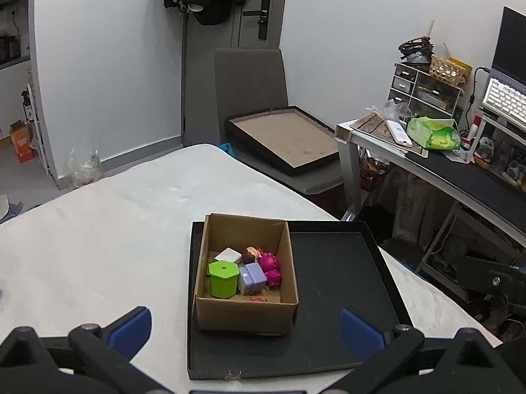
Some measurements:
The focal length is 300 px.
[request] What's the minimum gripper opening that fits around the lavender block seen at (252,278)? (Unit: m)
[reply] Around 0.05 meters, I'd say.
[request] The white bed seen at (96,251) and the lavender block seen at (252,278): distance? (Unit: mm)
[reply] I get 350 millimeters.
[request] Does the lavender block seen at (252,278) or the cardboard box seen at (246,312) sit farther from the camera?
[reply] Looks like the lavender block.
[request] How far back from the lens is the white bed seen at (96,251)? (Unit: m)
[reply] The depth is 0.60 meters.
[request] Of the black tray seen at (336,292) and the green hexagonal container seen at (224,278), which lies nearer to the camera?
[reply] The green hexagonal container is closer.
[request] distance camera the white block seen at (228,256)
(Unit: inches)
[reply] I'd estimate 23 inches.
